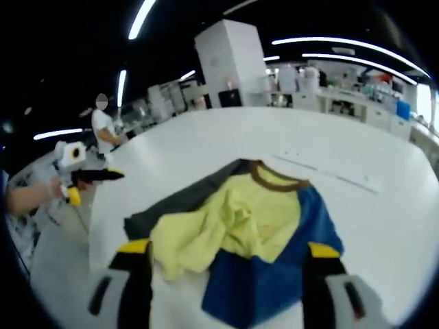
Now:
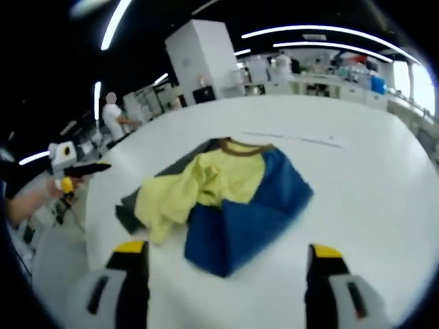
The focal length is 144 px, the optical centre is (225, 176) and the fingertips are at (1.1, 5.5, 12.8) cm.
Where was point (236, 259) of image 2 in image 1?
[260, 318]
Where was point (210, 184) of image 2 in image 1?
[238, 227]
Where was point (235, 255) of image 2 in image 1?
[259, 317]
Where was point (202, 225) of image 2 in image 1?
[225, 276]
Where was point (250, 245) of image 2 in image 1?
[274, 308]
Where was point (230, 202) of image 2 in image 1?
[261, 261]
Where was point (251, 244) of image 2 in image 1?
[276, 307]
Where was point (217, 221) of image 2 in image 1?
[242, 273]
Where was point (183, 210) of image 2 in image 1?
[205, 261]
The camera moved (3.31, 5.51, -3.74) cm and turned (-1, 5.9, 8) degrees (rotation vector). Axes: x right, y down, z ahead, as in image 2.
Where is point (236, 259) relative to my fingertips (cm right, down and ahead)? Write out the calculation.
In image 1: (260, 318)
Lens distortion: too large to triangulate
Depth by eye ≈ 13.4 cm
Right of the camera ≈ 1.2 cm
Down from the camera ≈ 8.8 cm
Offset = (right, down, depth) − fingertips = (1.2, 8.8, 13.4) − (1.1, 5.5, 12.8) = (0.1, 3.3, 0.6) cm
Between the fingers? no
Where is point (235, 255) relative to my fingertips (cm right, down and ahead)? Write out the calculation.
In image 1: (259, 317)
Lens distortion: too large to triangulate
Depth by eye ≈ 13.7 cm
Right of the camera ≈ 1.1 cm
Down from the camera ≈ 8.4 cm
Offset = (right, down, depth) − fingertips = (1.1, 8.4, 13.7) − (1.1, 5.5, 12.8) = (0.0, 2.9, 0.9) cm
Between the fingers? no
